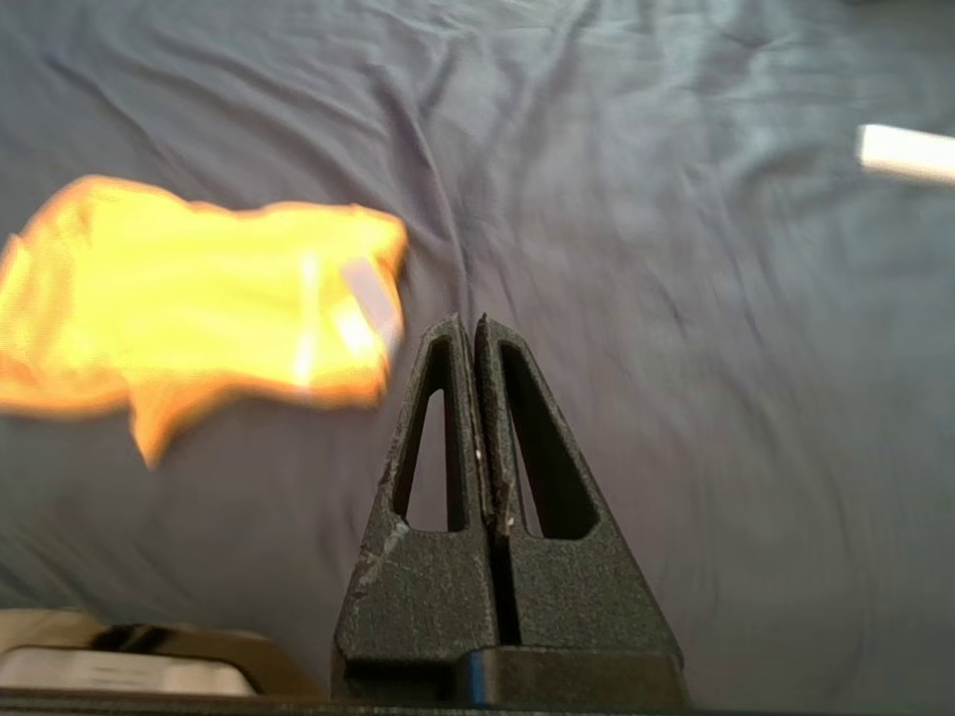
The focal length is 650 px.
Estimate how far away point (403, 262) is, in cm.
49.7
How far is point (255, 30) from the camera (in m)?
0.751
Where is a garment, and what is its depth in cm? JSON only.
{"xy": [171, 298], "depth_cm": 45.6}
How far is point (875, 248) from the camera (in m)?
0.503
